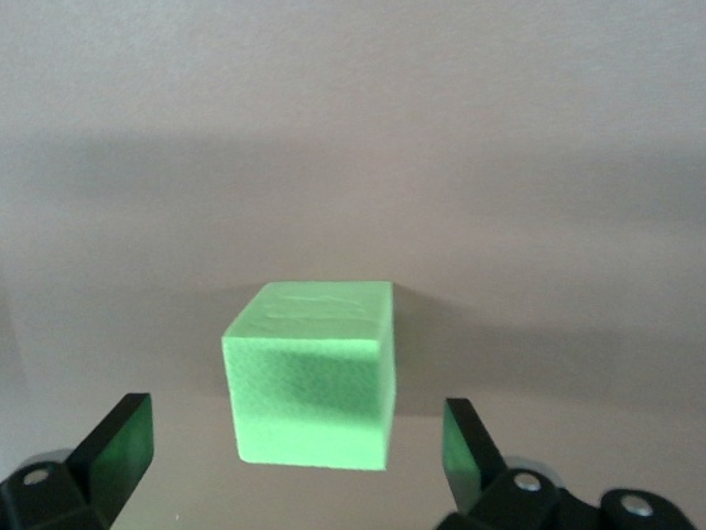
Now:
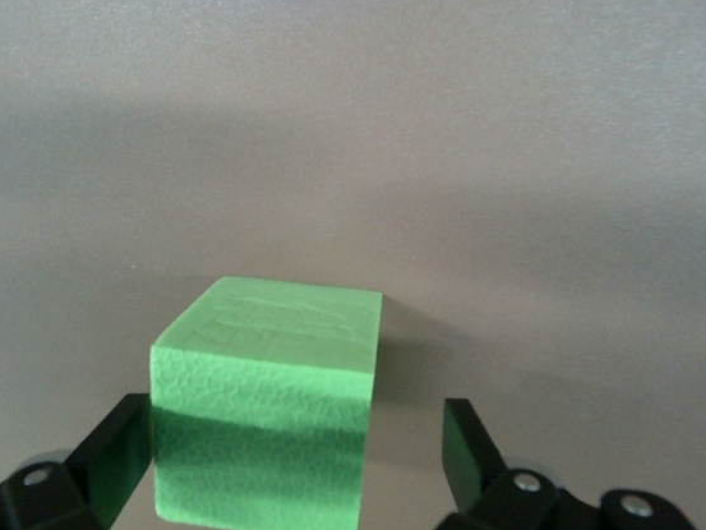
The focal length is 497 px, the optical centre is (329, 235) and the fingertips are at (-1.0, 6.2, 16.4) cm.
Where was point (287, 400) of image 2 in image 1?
[321, 365]
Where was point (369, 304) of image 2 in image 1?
[380, 291]
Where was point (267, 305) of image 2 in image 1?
[302, 301]
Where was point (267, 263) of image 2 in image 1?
[301, 268]
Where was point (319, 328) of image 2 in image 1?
[341, 313]
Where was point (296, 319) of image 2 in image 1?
[324, 308]
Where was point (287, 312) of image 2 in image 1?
[318, 303]
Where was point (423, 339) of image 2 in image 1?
[429, 313]
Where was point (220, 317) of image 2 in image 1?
[268, 312]
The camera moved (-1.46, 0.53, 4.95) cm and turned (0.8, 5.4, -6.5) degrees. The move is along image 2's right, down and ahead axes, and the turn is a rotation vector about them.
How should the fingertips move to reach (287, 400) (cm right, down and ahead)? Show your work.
In image 1: (321, 365)
Lens distortion: small
Corrected for the turn = (321, 365) rotated by (-0.8, -5.4, 6.5) degrees = (259, 369)
Parallax in y = 369 − 400 = -31 px
Pixels from centre = 369 − 235 = 134 px
Depth = (focal length × move down − pixels from centre × move ahead) ÷ parallax = (497 × 0.53 − 134 × 4.95) ÷ (-31) = (263.41 − 663.3) ÷ (-31) = -399.89 ÷ (-31) = 12.9 cm
Right of the camera = (x − centre x) × depth ÷ focal length = (287 − 329) × 12.9 ÷ 497 = -1.1 cm
Down from the camera = (y − centre y) × depth ÷ focal length = (400 − 235) × 12.9 ÷ 497 = 4.3 cm
From the fingertips = (right, down, depth) − fingertips = (-1.1, 4.3, 12.9) − (-1.0, 6.2, 16.4) = (-0.1, -1.9, -3.5) cm
Would closing now pinch that exact spot? no
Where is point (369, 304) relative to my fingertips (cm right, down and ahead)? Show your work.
In image 1: (380, 291)
Lens distortion: small
Corrected for the turn = (380, 291) rotated by (-0.8, -5.4, 6.5) degrees = (326, 301)
Parallax in x = 326 − 369 = -43 px
Pixels from centre = 326 − 329 = -3 px
Depth = (focal length × move right − pixels from centre × move ahead) ÷ parallax = (497 × (-1.46) − (-3) × 4.95) ÷ (-43) = (-725.62 − (-14.85)) ÷ (-43) = -710.77 ÷ (-43) = 16.5 cm
Right of the camera = (x − centre x) × depth ÷ focal length = (369 − 329) × 16.5 ÷ 497 = 1.3 cm
Down from the camera = (y − centre y) × depth ÷ focal length = (304 − 235) × 16.5 ÷ 497 = 2.3 cm
From the fingertips = (right, down, depth) − fingertips = (1.3, 2.3, 16.5) − (-1.0, 6.2, 16.4) = (2.3, -3.9, 0.1) cm
Would closing now pinch that exact spot? no
